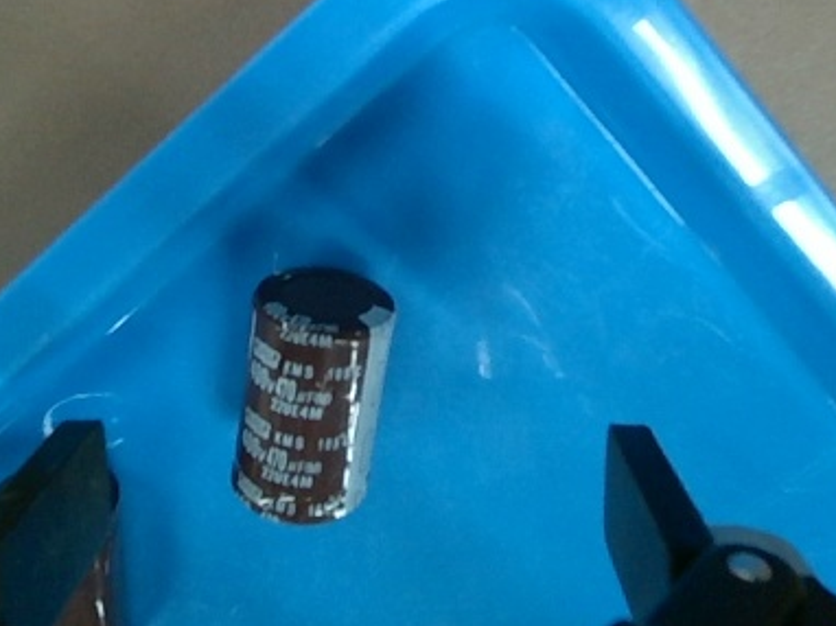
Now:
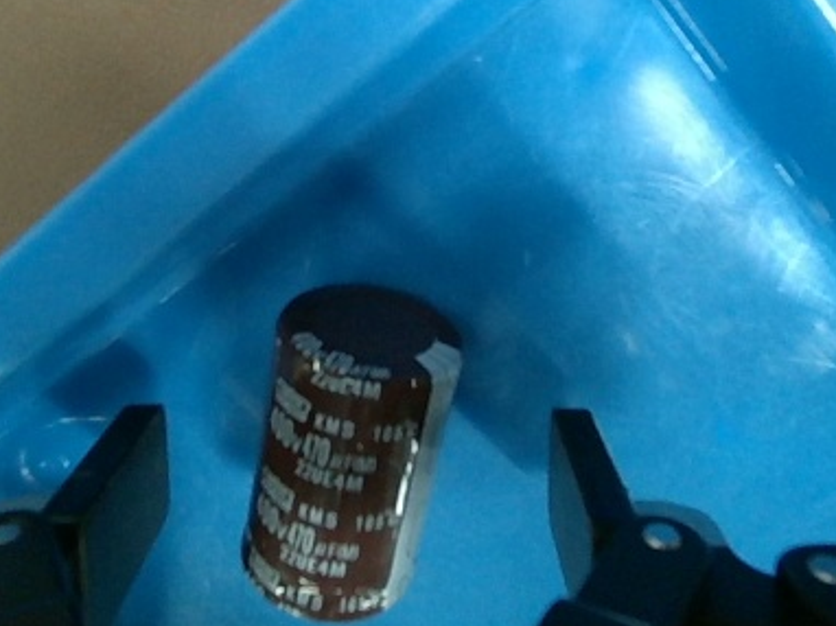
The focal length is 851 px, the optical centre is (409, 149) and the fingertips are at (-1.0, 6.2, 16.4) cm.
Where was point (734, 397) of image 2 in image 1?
[614, 343]
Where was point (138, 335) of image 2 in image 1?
[146, 312]
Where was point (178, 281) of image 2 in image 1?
[175, 268]
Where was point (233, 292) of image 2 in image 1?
[218, 275]
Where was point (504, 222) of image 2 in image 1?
[424, 213]
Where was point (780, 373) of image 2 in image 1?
[648, 323]
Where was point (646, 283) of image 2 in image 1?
[538, 257]
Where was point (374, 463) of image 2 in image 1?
[329, 397]
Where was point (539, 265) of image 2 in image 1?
[453, 246]
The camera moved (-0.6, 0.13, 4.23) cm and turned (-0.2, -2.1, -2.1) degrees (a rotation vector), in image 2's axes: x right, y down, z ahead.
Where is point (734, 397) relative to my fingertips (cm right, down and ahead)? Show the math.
Match in image 1: (614, 343)
Lens distortion: small
With the camera's turn undone = (614, 343) rotated by (0.2, 2.1, 2.1) degrees = (640, 350)
Shift in x = 640 - 734 = -94 px
Pixels from centre = 640 - 409 = 231 px
Depth = (focal length * move right - pixels from centre * move ahead) / shift = (851 * (-0.6) - 231 * 4.23) / (-94) = (-510.6 - 977.13) / (-94) = -1487.73 / (-94) = 15.8 cm
Right of the camera = (x - centre x) * depth / focal length = (734 - 409) * 15.8 / 851 = 6.0 cm
Down from the camera = (y - centre y) * depth / focal length = (397 - 149) * 15.8 / 851 = 4.6 cm
From the fingertips = (right, down, depth) - fingertips = (6.0, 4.6, 15.8) - (-1.0, 6.2, 16.4) = (7.0, -1.6, -0.6) cm
Between the fingers? no
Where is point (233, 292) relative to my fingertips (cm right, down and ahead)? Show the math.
Match in image 1: (218, 275)
Lens distortion: small
With the camera's turn undone = (218, 275) rotated by (0.2, 2.1, 2.1) degrees = (246, 265)
Shift in y = 265 - 292 = -27 px
Pixels from centre = 265 - 149 = 116 px
Depth = (focal length * move down - pixels from centre * move ahead) / shift = (851 * 0.13 - 116 * 4.23) / (-27) = (110.63 - 490.68) / (-27) = -380.05 / (-27) = 14.1 cm
Right of the camera = (x - centre x) * depth / focal length = (233 - 409) * 14.1 / 851 = -2.9 cm
Down from the camera = (y - centre y) * depth / focal length = (292 - 149) * 14.1 / 851 = 2.4 cm
From the fingertips = (right, down, depth) - fingertips = (-2.9, 2.4, 14.1) - (-1.0, 6.2, 16.4) = (-1.9, -3.8, -2.3) cm
Between the fingers? no
